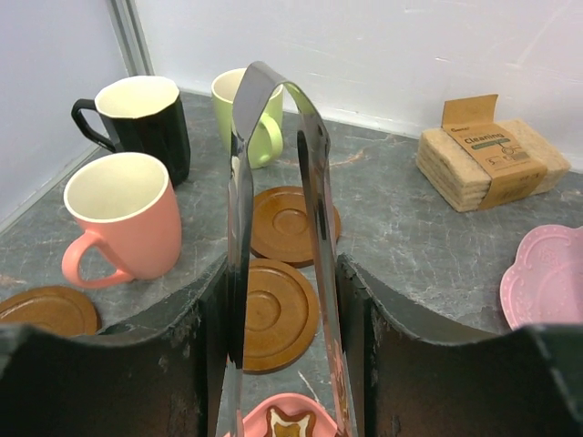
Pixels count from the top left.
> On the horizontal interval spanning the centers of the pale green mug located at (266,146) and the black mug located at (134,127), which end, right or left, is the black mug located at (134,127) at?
left
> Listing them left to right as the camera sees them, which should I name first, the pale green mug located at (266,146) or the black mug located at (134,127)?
the black mug
